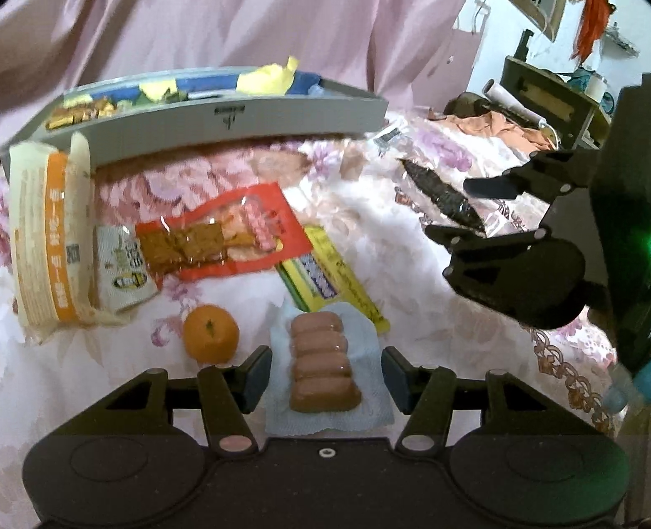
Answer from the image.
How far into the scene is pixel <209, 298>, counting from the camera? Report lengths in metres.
0.206 metres or so.
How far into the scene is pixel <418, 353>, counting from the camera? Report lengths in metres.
0.212 metres or so.
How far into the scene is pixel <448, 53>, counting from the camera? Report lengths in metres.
0.705 metres or so.
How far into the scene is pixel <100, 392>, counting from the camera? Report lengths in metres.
0.135 metres or so.
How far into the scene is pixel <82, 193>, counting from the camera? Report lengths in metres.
0.135 metres or so.
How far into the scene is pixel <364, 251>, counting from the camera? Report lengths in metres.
0.272 metres or so.
